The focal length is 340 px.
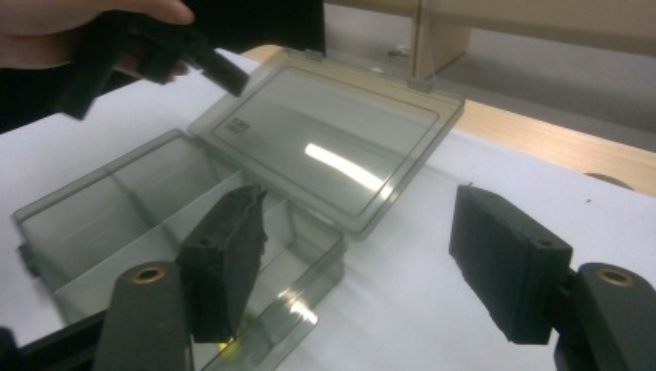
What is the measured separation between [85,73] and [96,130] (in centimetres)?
19.5

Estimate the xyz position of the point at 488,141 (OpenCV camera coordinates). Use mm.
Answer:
(148, -41, 310)

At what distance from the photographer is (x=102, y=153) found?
1.164 feet

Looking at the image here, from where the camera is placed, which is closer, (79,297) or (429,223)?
(79,297)

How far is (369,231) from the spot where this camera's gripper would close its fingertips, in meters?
0.106

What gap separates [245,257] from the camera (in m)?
0.081

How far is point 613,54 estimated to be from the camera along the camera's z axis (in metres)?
1.913

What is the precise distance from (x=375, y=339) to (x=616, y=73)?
2.290 m

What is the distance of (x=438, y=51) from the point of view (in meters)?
1.847

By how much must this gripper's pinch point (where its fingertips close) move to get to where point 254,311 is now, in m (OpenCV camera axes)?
(-0.053, 0.070, 0.091)

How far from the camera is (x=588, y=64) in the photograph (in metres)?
1.875

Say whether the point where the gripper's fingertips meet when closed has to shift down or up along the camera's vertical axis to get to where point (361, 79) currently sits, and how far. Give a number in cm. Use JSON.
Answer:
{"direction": "up", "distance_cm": 10.0}

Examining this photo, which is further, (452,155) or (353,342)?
(452,155)

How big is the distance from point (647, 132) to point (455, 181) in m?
1.658

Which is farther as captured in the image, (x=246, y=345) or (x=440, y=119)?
(x=440, y=119)

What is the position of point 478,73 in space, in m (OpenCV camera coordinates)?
(0.854, -0.634, 1.890)

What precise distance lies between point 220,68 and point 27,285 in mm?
216

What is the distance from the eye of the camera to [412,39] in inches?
67.13

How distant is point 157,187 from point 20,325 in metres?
0.117

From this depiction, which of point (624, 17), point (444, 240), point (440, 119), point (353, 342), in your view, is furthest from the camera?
point (624, 17)

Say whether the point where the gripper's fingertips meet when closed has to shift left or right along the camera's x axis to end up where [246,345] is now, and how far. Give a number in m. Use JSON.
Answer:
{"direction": "left", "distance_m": 0.046}

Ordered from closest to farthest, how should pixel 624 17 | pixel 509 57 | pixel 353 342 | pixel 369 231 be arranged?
pixel 353 342, pixel 369 231, pixel 624 17, pixel 509 57

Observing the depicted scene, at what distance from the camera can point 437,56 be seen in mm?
1861

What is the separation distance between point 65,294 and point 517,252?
22.2 centimetres

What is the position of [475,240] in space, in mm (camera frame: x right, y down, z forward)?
(37, 14, 84)

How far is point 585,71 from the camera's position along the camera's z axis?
181.1cm

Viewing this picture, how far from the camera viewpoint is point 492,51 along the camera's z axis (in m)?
2.091
